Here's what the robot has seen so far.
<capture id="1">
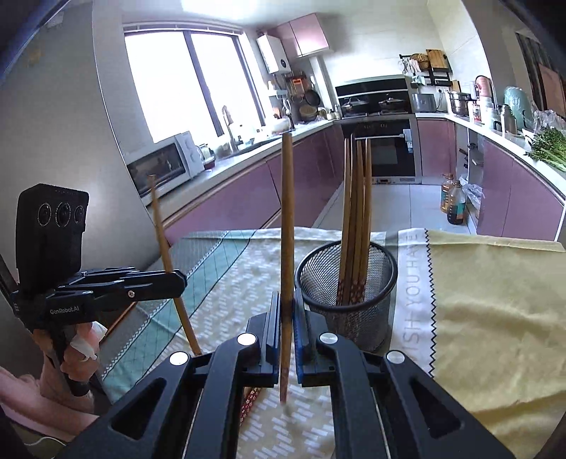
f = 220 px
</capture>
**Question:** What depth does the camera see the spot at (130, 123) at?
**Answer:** about 0.849 meters

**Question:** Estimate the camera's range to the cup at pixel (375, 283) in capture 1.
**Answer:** about 0.187 meters

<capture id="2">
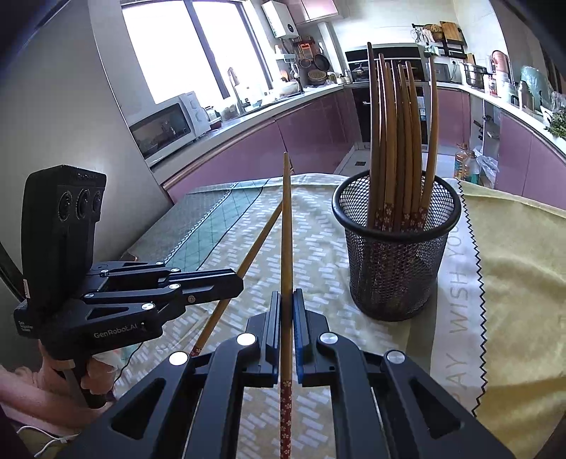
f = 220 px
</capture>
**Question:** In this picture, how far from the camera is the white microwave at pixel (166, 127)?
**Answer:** about 0.747 meters

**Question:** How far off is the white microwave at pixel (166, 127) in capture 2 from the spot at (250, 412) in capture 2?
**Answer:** about 1.016 meters

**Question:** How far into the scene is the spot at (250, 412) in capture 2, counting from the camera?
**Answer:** about 0.135 meters

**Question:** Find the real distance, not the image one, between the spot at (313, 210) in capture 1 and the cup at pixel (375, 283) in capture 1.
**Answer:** about 1.585 meters

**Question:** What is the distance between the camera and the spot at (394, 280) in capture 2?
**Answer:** about 0.127 meters

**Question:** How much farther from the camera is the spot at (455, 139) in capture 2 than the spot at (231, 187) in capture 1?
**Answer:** 0.544 meters

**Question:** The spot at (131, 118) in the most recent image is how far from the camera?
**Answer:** about 0.596 meters

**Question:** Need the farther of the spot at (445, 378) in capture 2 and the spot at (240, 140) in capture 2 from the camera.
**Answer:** the spot at (240, 140) in capture 2

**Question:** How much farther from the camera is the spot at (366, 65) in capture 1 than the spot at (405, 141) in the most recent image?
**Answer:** 1.694 meters

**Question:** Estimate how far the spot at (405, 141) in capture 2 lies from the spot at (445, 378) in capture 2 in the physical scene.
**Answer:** about 0.184 meters

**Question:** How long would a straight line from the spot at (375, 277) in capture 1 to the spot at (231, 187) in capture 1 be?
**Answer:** about 0.888 meters

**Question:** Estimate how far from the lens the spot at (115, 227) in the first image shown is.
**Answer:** about 0.462 meters

